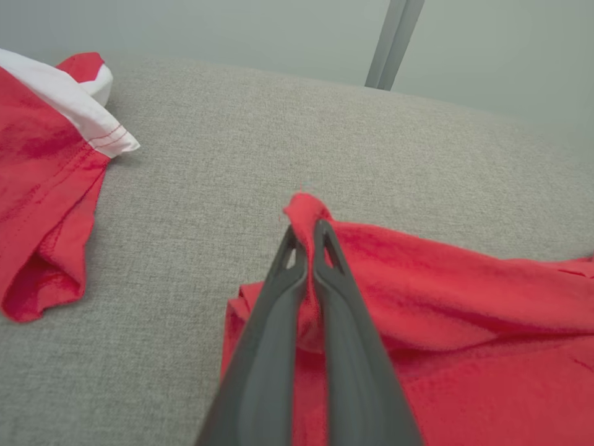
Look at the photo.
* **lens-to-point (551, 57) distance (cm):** 65.4
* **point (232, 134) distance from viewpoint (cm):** 24.5
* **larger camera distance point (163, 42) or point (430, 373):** point (163, 42)
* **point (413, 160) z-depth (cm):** 26.0
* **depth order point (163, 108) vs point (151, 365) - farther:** point (163, 108)
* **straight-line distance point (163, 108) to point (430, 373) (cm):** 27.2
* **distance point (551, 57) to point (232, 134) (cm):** 82.3
